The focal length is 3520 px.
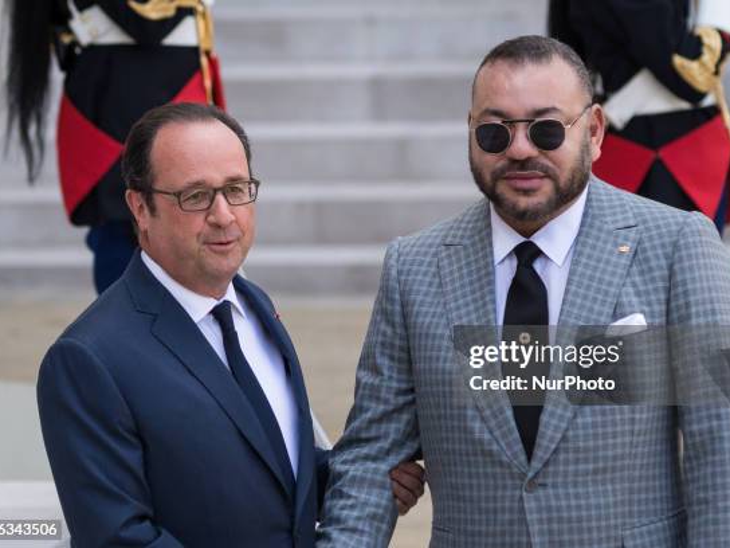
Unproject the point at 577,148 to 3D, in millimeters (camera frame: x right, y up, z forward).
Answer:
(337, 199, 5577)

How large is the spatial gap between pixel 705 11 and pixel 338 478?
15.5 ft

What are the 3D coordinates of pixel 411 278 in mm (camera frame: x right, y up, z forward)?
(78, -8, 5902)

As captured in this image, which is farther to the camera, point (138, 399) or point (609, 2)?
point (609, 2)

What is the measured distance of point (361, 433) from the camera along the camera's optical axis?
5.90 m

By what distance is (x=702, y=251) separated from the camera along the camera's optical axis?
18.1 feet

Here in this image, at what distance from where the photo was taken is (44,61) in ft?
33.6

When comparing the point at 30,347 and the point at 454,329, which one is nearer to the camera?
the point at 454,329

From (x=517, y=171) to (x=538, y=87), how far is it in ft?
0.44

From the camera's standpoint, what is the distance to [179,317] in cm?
553

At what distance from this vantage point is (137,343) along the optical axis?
17.8 feet

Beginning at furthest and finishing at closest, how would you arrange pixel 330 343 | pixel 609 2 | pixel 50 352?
pixel 330 343 → pixel 609 2 → pixel 50 352

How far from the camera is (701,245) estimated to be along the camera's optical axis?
5.53 metres

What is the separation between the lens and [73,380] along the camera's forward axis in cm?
526

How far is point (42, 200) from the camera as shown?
16.9 m

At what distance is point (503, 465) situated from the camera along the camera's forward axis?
5569 mm

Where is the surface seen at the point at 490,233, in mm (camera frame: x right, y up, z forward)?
(208, 68, 5835)

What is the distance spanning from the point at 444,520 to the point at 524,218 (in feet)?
1.79

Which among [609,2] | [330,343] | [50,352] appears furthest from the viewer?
[330,343]

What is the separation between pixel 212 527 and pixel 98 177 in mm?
5015

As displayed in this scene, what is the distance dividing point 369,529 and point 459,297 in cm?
42

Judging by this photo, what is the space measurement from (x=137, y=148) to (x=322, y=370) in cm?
764

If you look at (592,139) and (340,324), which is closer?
(592,139)
